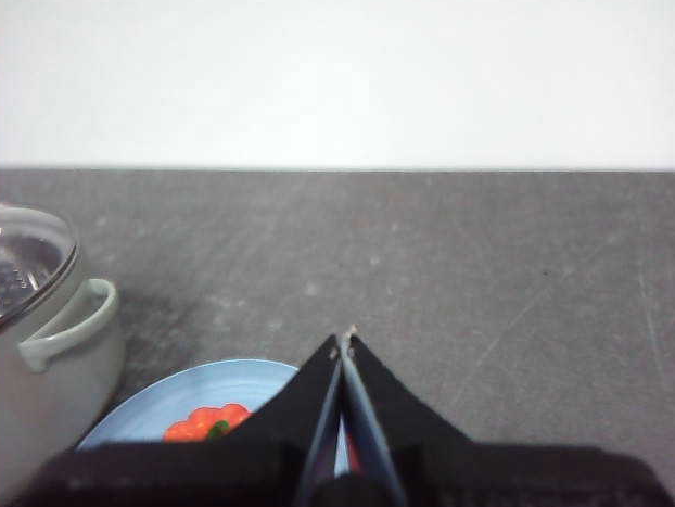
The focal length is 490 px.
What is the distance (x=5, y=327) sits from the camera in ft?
0.968

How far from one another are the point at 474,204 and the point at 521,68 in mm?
206

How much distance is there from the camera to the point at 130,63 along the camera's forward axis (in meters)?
0.794

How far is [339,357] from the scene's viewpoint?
0.111 metres

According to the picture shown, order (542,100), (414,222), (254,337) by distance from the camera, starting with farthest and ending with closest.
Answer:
1. (542,100)
2. (414,222)
3. (254,337)

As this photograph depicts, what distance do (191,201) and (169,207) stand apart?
0.033 meters

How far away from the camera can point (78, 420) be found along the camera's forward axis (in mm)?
347

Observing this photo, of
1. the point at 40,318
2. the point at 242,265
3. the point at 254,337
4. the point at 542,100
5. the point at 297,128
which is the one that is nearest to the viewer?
the point at 40,318

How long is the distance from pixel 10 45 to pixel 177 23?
0.307 metres

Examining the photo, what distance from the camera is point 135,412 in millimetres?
380

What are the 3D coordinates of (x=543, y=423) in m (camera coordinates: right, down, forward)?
(0.152, 0.127, 0.363)

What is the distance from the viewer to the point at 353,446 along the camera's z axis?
10.6 centimetres

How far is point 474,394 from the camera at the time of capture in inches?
15.43

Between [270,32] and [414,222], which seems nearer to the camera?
[414,222]

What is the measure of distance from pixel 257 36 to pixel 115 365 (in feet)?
1.773

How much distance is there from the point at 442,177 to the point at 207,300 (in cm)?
41.4

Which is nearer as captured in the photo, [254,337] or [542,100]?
[254,337]

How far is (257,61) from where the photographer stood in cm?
75.4

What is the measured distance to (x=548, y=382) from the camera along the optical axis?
396 millimetres

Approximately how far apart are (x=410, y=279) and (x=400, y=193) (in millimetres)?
219

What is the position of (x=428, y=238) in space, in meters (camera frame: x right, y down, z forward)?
(0.113, -0.019, 0.605)

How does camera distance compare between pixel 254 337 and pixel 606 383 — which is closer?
pixel 606 383

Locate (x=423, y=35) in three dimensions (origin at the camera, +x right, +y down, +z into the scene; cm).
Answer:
(12.1, -30.7, 68.9)
